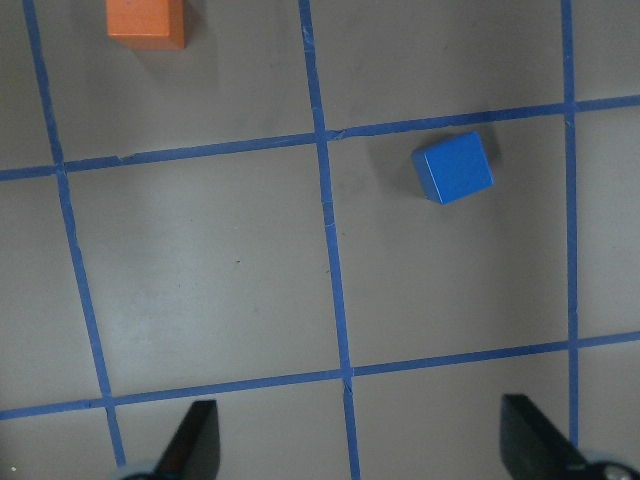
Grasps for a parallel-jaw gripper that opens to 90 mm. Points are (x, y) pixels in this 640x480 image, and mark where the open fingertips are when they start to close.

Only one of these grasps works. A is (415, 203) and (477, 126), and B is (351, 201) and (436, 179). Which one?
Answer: A

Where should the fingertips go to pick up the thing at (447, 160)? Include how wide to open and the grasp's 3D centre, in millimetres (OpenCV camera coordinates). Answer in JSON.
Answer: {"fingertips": [[443, 124], [449, 210]], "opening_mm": 79, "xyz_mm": [114, -65, 426]}

